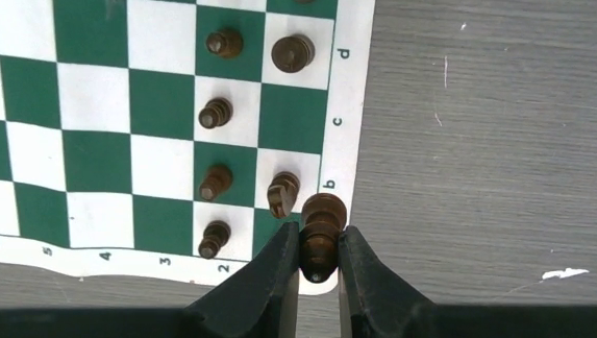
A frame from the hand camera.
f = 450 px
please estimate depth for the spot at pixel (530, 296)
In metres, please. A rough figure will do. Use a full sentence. The spot at pixel (530, 296) appears at a camera distance of 0.28 m.
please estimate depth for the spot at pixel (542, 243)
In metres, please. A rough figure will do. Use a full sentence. The spot at pixel (542, 243) appears at a camera distance of 0.27 m.
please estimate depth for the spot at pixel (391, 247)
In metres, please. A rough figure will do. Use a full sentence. The spot at pixel (391, 247) appears at a camera distance of 0.27 m.
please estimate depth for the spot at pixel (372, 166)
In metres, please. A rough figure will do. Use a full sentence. The spot at pixel (372, 166) appears at a camera distance of 0.26 m.
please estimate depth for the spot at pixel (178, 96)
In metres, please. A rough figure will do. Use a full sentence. The spot at pixel (178, 96) appears at a camera distance of 0.26 m.
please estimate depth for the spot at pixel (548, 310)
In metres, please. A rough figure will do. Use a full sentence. The spot at pixel (548, 310) appears at a camera distance of 0.03 m.
